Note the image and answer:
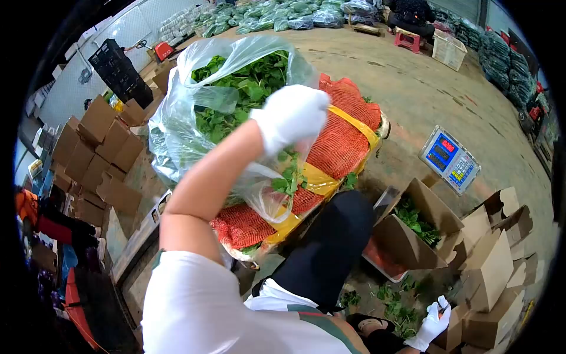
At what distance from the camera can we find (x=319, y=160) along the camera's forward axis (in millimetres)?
453

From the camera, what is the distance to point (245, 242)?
1.378ft

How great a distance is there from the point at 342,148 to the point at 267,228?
0.278m

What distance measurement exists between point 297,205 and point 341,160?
0.520 ft

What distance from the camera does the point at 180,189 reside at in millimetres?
212

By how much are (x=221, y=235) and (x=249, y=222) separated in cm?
8.6

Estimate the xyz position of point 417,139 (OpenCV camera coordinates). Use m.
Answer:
(0.747, -0.243, 0.833)

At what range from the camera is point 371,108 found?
0.489 metres

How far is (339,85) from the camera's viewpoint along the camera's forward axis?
50.6 cm

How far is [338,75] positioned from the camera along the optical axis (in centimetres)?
110.7

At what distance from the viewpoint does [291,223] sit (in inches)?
17.52

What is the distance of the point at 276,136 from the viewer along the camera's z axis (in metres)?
0.199

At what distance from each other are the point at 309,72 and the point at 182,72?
345mm

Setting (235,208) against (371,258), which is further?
(371,258)

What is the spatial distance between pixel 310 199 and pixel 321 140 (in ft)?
0.517

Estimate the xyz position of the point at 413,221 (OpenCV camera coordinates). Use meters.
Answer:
(0.399, 0.129, 0.468)

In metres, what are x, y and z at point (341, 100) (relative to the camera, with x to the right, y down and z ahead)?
(0.160, -0.245, 0.494)

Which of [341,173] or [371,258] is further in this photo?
[371,258]

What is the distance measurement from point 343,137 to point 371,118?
12.2 cm

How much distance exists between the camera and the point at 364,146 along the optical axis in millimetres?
453
